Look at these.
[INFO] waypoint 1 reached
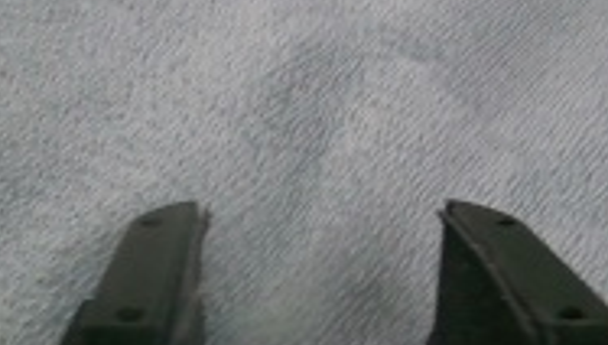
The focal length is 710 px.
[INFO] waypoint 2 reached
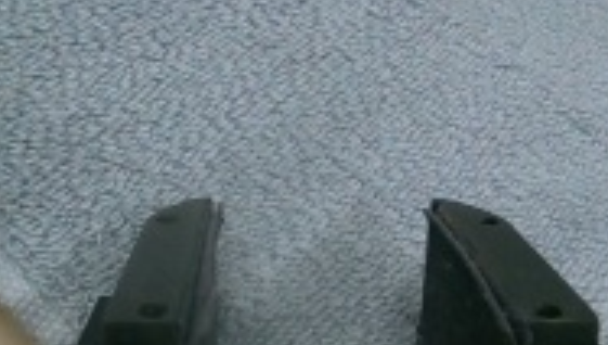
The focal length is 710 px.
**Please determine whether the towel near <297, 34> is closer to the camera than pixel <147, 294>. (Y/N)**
N

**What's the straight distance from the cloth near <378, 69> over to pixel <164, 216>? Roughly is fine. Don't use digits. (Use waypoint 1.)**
Eight centimetres

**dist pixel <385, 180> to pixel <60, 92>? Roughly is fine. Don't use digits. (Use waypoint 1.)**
Seven centimetres

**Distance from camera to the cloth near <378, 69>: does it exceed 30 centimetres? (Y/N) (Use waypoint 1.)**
N

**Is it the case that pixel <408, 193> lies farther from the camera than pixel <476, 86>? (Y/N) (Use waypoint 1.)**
N

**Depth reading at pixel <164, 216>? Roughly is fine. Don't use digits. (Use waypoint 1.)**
Ten centimetres

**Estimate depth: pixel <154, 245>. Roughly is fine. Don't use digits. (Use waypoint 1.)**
Nine centimetres

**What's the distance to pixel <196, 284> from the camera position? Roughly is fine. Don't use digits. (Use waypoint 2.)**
Eight centimetres

